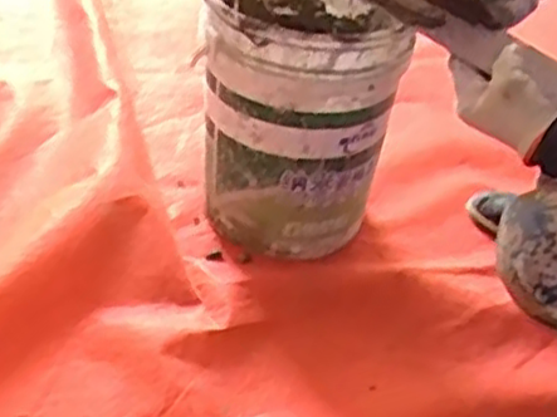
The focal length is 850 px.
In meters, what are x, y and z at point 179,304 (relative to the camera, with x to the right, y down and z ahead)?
(-0.142, 0.138, 1.216)

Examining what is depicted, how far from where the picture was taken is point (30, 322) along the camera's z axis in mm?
1114

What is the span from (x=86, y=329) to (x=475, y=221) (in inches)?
25.64

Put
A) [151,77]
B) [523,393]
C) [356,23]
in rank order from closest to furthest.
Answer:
[523,393] < [356,23] < [151,77]

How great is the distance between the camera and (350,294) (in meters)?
1.233

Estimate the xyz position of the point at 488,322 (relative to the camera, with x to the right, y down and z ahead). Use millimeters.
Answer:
(300, 163, 1224)

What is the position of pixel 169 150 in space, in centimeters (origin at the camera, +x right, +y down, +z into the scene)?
(-19.3, -10.3, 150.0)

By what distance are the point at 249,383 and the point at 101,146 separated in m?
0.544

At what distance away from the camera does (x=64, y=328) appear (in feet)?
3.734

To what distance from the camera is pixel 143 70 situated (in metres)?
1.729

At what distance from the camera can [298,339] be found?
1.142 meters

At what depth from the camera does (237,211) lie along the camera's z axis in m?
1.291

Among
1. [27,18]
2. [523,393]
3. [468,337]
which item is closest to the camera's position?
[523,393]

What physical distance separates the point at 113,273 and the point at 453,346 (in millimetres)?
486

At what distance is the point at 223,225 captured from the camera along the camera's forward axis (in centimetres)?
133.1

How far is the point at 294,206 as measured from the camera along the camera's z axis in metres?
1.234

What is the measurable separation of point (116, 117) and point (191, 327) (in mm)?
462

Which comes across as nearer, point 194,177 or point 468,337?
point 468,337

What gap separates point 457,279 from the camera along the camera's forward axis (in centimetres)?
126.7

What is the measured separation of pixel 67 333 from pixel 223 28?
17.93 inches

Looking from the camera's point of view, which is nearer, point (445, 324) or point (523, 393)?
point (523, 393)

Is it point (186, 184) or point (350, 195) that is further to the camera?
point (186, 184)

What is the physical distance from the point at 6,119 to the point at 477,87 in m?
0.942
